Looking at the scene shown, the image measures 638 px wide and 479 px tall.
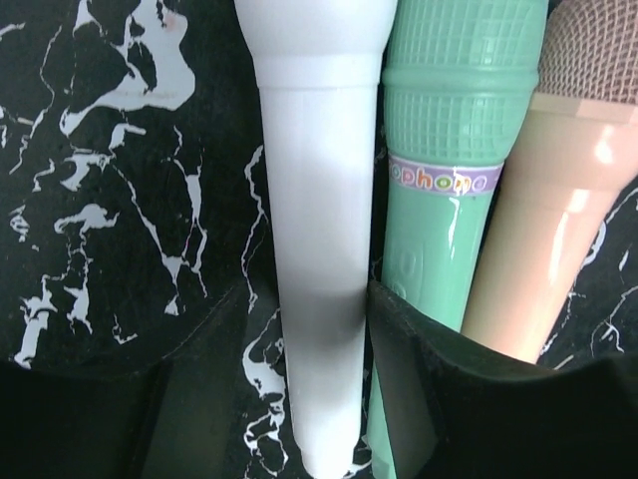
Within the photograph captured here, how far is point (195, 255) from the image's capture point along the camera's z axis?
158 mm

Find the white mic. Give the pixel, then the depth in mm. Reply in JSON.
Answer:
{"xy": [319, 150], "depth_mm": 109}

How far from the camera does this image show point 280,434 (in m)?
0.200

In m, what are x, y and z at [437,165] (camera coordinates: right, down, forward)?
(0.038, -0.023, 0.117)

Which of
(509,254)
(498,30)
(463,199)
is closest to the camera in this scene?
(498,30)

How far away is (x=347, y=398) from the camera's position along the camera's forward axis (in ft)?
0.521

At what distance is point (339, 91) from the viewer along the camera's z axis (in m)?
0.102

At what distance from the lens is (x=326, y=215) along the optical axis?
119mm

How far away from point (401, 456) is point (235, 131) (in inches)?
4.50

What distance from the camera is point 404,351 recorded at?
0.293ft

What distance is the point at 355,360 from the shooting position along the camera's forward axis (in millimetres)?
153

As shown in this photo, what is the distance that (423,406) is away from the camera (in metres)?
0.073

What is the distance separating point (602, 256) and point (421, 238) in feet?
0.377

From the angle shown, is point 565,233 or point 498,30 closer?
point 498,30

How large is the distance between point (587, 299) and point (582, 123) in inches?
4.60

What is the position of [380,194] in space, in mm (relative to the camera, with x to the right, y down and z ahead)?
(27, -19, 156)

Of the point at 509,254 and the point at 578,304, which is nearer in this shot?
the point at 509,254

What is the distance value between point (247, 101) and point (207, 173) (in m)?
0.030
